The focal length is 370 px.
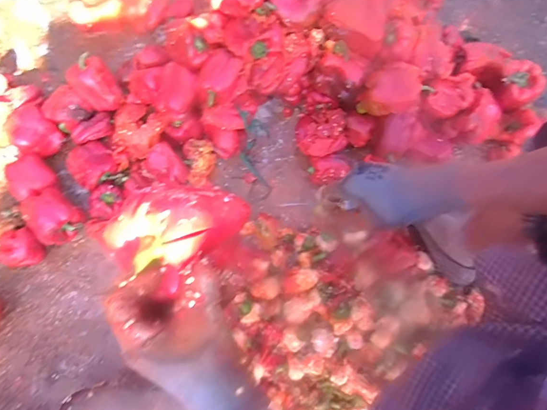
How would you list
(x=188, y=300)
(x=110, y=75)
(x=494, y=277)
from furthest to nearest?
1. (x=110, y=75)
2. (x=494, y=277)
3. (x=188, y=300)

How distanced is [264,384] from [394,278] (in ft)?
1.035

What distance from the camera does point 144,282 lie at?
0.954ft

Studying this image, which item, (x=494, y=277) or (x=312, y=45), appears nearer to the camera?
(x=494, y=277)

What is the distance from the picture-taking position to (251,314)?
715mm

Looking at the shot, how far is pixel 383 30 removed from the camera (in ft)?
2.464

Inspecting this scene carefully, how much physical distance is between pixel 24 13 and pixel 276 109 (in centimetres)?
70.5

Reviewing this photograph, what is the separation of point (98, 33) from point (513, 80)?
36.98 inches

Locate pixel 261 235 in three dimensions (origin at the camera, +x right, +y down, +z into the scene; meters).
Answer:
(-0.025, 0.063, 0.777)

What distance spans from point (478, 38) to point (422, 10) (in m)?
0.239

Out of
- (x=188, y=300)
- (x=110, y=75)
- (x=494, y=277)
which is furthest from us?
(x=110, y=75)

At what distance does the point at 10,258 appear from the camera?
710mm

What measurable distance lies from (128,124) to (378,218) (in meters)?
0.611

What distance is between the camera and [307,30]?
2.489 ft

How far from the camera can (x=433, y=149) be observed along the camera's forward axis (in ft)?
2.695

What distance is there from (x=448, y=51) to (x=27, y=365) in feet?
3.516

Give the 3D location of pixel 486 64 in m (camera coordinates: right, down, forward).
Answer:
(0.475, -0.315, 0.848)

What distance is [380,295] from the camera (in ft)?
2.356

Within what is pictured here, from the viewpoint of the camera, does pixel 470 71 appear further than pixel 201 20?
Yes

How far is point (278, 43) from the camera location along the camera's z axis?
0.749 metres

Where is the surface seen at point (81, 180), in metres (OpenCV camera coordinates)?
(-0.412, -0.052, 0.790)

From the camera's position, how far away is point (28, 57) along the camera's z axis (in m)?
0.906
